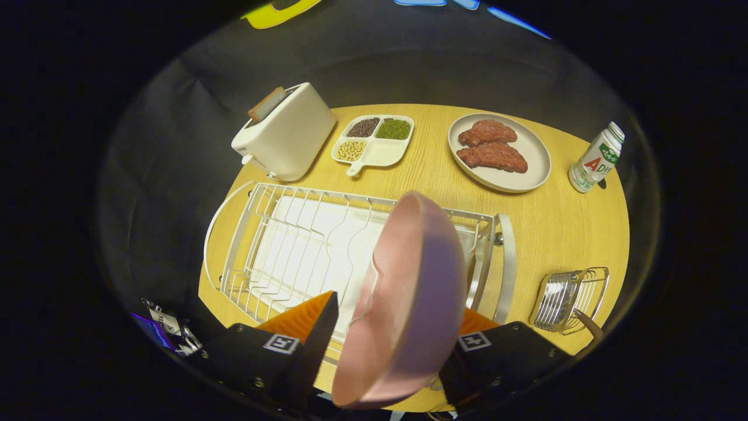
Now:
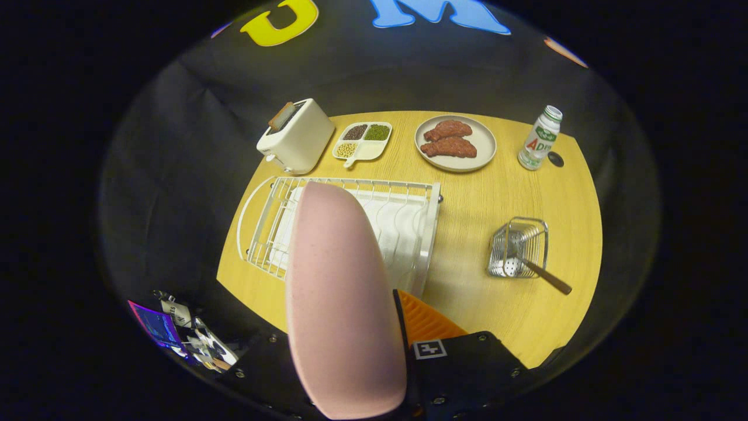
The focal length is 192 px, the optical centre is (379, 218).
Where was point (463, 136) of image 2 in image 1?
[508, 143]
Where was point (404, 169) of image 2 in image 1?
[433, 182]
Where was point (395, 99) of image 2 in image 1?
[417, 88]
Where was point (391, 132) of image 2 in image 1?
[413, 129]
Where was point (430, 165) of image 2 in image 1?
[470, 179]
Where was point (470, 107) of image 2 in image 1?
[510, 107]
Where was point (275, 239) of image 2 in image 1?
[254, 266]
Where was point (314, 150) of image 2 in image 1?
[307, 150]
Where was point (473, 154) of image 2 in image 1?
[524, 169]
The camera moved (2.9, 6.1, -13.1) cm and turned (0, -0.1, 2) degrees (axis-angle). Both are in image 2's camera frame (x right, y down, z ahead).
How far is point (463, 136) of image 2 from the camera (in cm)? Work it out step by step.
Match in image 1: (508, 143)
Lens distortion: too large to triangulate
Estimated depth ≈ 41.7 cm
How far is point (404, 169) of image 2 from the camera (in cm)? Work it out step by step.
Match in image 1: (433, 182)
Lens distortion: too large to triangulate
Estimated depth ≈ 43.0 cm
